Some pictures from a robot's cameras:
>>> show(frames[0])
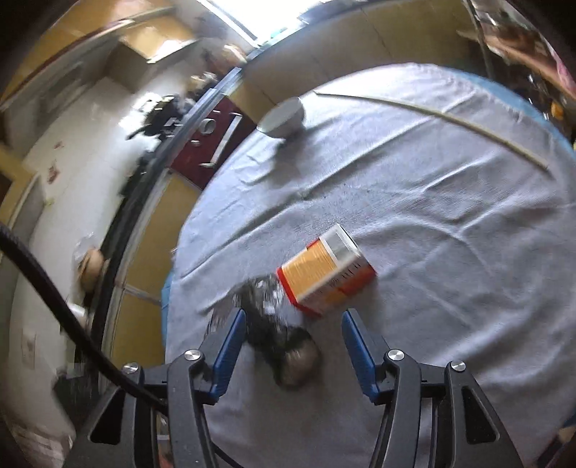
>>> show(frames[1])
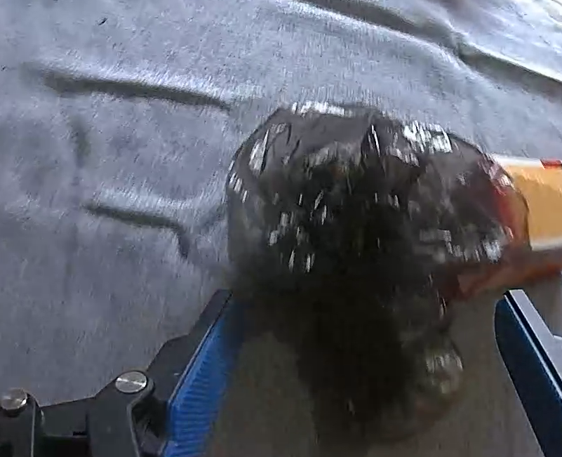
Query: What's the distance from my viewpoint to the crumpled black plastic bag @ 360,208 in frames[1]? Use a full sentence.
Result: Looking through the camera, the crumpled black plastic bag @ 360,208 in frames[1] is about 134mm away.
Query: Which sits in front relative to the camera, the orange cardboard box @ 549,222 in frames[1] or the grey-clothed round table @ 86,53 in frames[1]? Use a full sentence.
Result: When the orange cardboard box @ 549,222 in frames[1] and the grey-clothed round table @ 86,53 in frames[1] are compared by distance to the camera, the closer is the orange cardboard box.
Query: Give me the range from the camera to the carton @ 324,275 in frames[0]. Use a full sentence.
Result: The z-distance from the camera to the carton @ 324,275 in frames[0] is 192mm.
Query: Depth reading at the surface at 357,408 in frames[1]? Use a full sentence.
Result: The range from the camera to the surface at 357,408 in frames[1] is 146mm.
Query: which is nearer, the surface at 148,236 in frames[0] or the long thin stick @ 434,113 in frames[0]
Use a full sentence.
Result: In the comparison between the surface at 148,236 in frames[0] and the long thin stick @ 434,113 in frames[0], the closer to the camera is the long thin stick @ 434,113 in frames[0].
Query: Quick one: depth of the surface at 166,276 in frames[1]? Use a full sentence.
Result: From where the picture was taken, the surface at 166,276 in frames[1] is about 174mm away.
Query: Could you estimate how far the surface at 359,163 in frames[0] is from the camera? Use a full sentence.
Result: The depth at the surface at 359,163 in frames[0] is 285mm.
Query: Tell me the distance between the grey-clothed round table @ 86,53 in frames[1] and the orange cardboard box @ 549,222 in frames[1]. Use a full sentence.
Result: As the crow flies, the grey-clothed round table @ 86,53 in frames[1] to the orange cardboard box @ 549,222 in frames[1] is 254mm.
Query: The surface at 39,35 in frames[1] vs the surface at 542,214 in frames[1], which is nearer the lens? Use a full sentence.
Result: Of the surface at 39,35 in frames[1] and the surface at 542,214 in frames[1], the one in front from the camera's view is the surface at 542,214 in frames[1].
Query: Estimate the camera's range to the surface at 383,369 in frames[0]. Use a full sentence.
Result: The range from the camera to the surface at 383,369 in frames[0] is 71mm.
